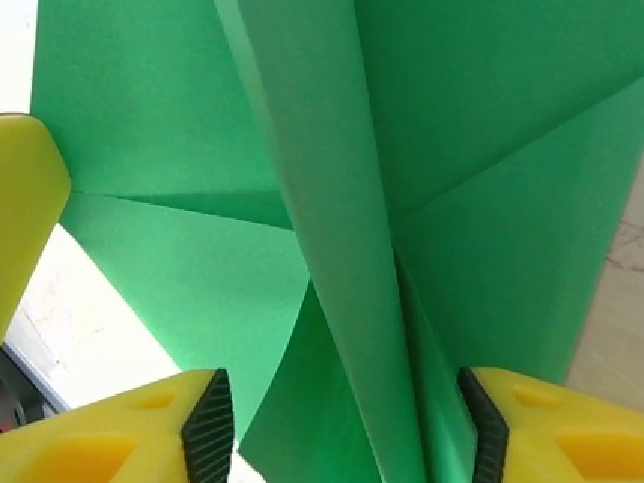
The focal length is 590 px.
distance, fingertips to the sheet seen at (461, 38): 0.058 meters
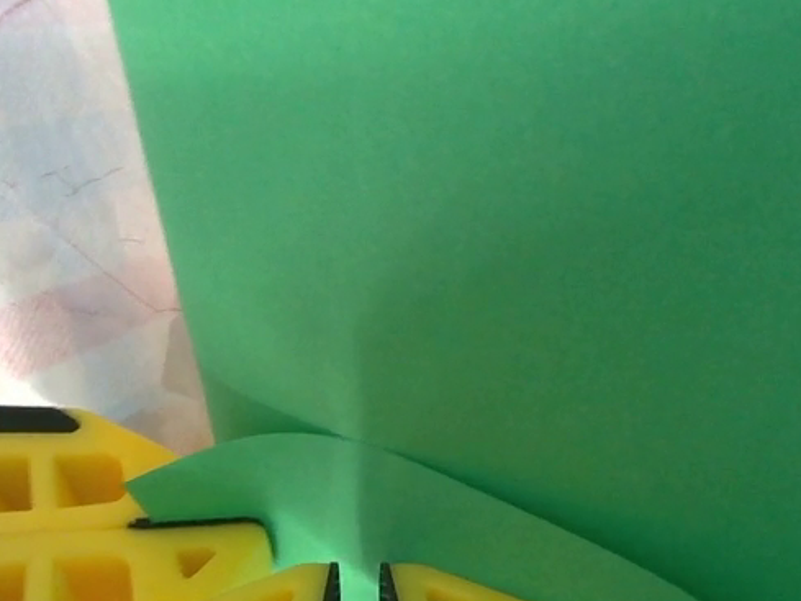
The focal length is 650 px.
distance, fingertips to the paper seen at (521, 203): 0.061 meters
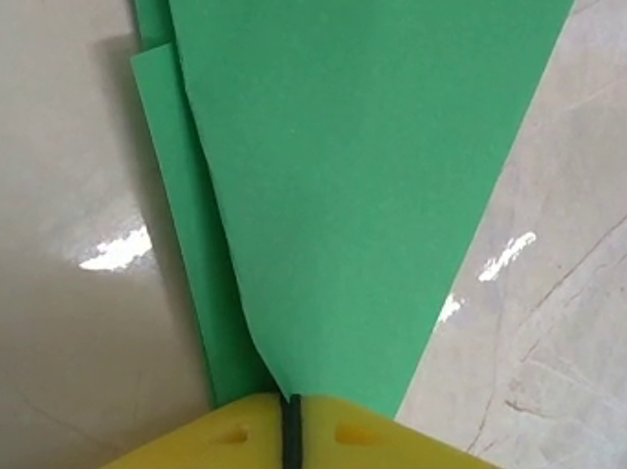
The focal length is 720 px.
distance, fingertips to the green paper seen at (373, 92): 0.046 meters
